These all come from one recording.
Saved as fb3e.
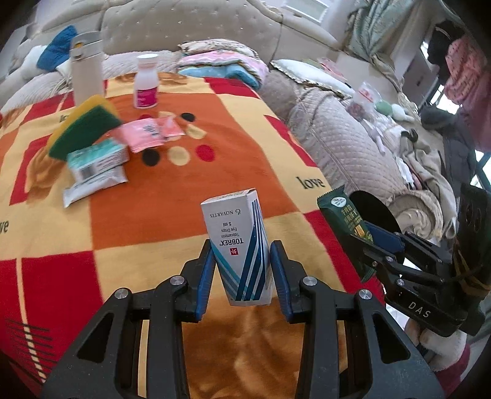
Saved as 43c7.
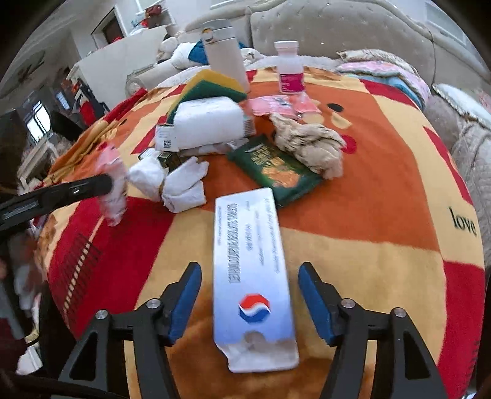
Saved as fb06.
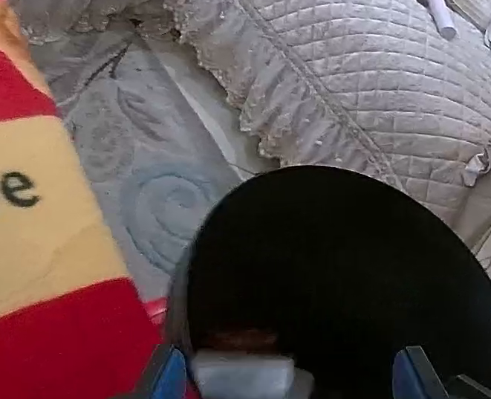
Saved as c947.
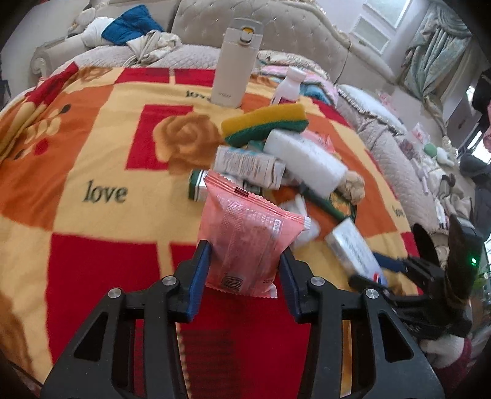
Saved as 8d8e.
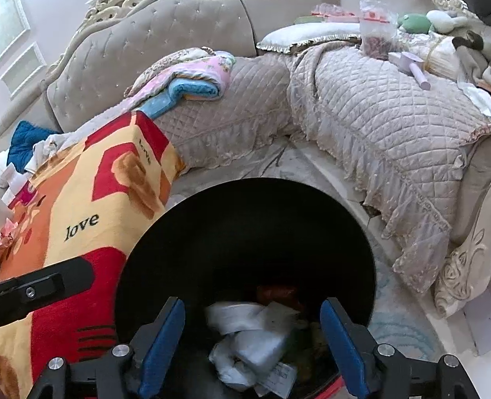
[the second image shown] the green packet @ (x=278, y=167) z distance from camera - 0.167 m
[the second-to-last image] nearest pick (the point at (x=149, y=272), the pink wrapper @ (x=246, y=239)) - the pink wrapper @ (x=246, y=239)
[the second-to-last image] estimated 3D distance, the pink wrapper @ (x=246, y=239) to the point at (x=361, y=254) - 0.168 m
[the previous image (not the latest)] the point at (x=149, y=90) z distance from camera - 0.290 m
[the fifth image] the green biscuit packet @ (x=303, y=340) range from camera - 0.235 m
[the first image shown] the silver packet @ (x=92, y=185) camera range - 0.168 m
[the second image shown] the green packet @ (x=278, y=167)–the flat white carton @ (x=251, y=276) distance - 0.101 m
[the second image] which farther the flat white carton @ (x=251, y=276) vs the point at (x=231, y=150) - the point at (x=231, y=150)
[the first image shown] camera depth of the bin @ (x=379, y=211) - 0.378 m
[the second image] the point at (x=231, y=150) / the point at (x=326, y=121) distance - 0.134 m
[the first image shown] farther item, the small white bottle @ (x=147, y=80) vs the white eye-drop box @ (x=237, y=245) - the small white bottle
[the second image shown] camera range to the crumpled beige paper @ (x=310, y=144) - 0.149 m
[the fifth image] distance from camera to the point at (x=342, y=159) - 0.806 m
